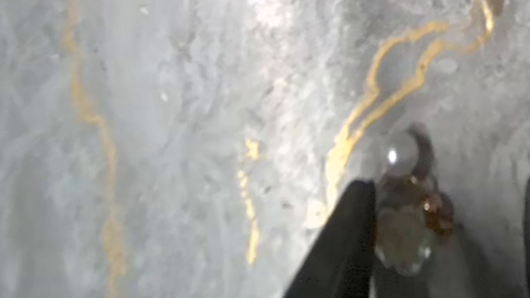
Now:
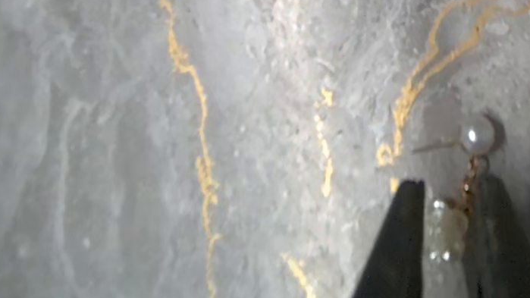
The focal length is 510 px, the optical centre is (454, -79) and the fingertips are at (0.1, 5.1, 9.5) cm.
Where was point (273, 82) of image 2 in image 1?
[190, 132]
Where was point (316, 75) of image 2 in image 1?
[240, 123]
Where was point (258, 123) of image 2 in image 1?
[174, 180]
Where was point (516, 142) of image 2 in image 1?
[466, 198]
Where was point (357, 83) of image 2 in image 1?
[286, 132]
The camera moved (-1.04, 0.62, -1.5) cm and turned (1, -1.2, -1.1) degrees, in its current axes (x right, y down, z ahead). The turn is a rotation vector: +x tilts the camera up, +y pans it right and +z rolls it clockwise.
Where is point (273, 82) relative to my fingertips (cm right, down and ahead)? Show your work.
In image 1: (190, 132)
Lens distortion: small
Corrected for the turn = (190, 132) rotated by (-1, 1.2, 1.1) degrees = (197, 135)
Shift in x = 197 − 273 = -76 px
Pixels from centre = 197 − 454 = -257 px
Depth = (focal length × move right − pixels from centre × move ahead) ÷ shift = (510 × (-1.04) − (-257) × (-1.5)) ÷ (-76) = (-530.4 − 385.5) ÷ (-76) = -915.9 ÷ (-76) = 12.1 cm
Right of the camera ≈ -4.3 cm
Down from the camera ≈ 3.6 cm
From the fingertips = (right, down, depth) − fingertips = (-4.3, 3.6, 12.1) − (0.1, 5.1, 9.5) = (-4.4, -1.5, 2.6) cm
Between the fingers? no
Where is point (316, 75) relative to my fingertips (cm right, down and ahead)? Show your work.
In image 1: (240, 123)
Lens distortion: small
Corrected for the turn = (240, 123) rotated by (-1, 1.2, 1.1) degrees = (247, 128)
Shift in x = 247 − 316 = -69 px
Pixels from centre = 247 − 454 = -207 px
Depth = (focal length × move right − pixels from centre × move ahead) ÷ shift = (510 × (-1.04) − (-207) × (-1.5)) ÷ (-69) = (-530.4 − 310.5) ÷ (-69) = -840.9 ÷ (-69) = 12.2 cm
Right of the camera ≈ -3.3 cm
Down from the camera ≈ 3.4 cm
From the fingertips = (right, down, depth) − fingertips = (-3.3, 3.4, 12.2) − (0.1, 5.1, 9.5) = (-3.4, -1.7, 2.7) cm
Between the fingers? no
